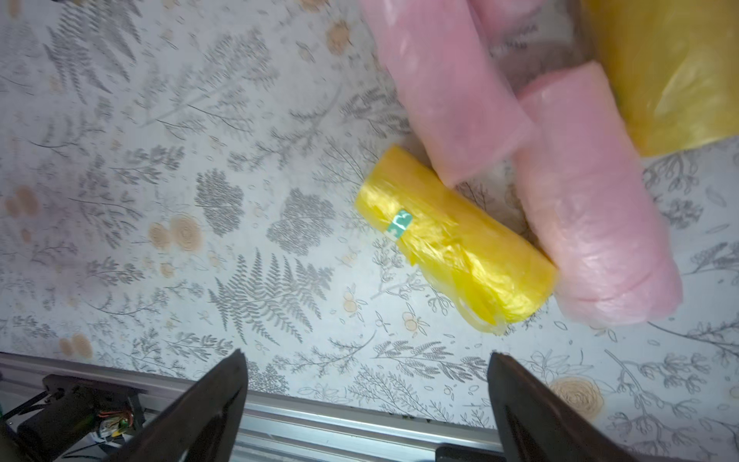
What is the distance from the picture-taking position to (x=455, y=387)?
0.784 feet

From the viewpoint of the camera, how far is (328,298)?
254 millimetres

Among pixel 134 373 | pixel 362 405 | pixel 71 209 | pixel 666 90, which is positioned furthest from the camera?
pixel 134 373

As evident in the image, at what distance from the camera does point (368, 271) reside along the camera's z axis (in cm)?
23.7

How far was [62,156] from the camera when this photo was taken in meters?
0.308

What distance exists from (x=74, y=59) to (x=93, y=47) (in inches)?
1.27

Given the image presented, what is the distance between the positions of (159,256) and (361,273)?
9.65 inches

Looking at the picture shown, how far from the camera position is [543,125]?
0.457ft

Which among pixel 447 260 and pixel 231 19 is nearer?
pixel 447 260

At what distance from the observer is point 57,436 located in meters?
0.343

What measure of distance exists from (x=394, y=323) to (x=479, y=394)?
3.78 inches

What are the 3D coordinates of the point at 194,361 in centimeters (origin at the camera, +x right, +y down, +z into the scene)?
(-21.3, 15.7, 32.3)

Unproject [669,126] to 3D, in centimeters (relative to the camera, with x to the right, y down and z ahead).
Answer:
(15.7, -4.8, 13.3)

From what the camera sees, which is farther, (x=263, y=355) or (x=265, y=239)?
(x=263, y=355)

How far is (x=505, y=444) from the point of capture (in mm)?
85

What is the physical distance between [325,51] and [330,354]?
0.856 feet

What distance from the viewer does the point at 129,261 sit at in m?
0.316

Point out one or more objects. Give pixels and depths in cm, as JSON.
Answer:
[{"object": "loose pink rolls", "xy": [591, 240], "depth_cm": 14.5}, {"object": "loose yellow roll", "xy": [459, 248], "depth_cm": 16.4}]
